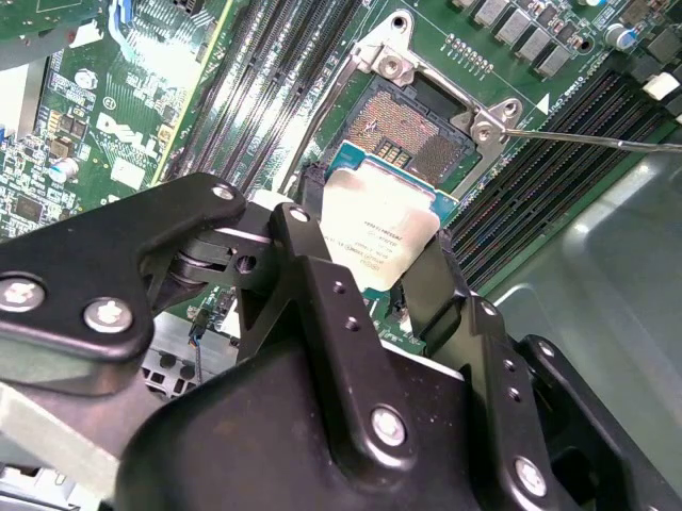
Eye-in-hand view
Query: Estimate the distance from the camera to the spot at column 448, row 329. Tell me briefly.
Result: Looks like 12.4 centimetres.
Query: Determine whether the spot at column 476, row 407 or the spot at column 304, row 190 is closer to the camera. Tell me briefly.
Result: The spot at column 476, row 407 is nearer the lens.
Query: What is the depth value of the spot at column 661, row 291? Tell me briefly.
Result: About 15.2 centimetres.
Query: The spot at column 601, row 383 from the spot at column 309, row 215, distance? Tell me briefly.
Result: I get 12.5 centimetres.
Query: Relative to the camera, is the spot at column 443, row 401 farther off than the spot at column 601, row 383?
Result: no
